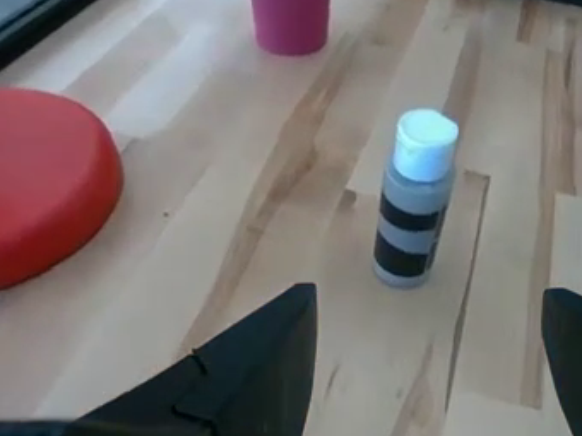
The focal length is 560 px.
Kindly provide the distance between the point at (x=576, y=170) and the small dark paint bottle at (x=411, y=200). Report lengths in inches. Return JSON. Answer: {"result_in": 7.0}
Kindly provide the distance between the point at (x=120, y=23) and the point at (x=493, y=281). Report lengths in inches. Return JSON. Answer: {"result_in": 14.5}
Kindly provide the distance between the point at (x=384, y=223) and the point at (x=421, y=38). Report lengths in inches. Return JSON. Answer: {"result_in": 10.2}
Kindly provide the distance between the point at (x=384, y=79) and the point at (x=459, y=158). Report lengths in inches. Return JSON. Answer: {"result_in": 3.9}
Depth reading at the point at (x=421, y=38), in inches? Return JSON. Answer: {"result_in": 18.4}
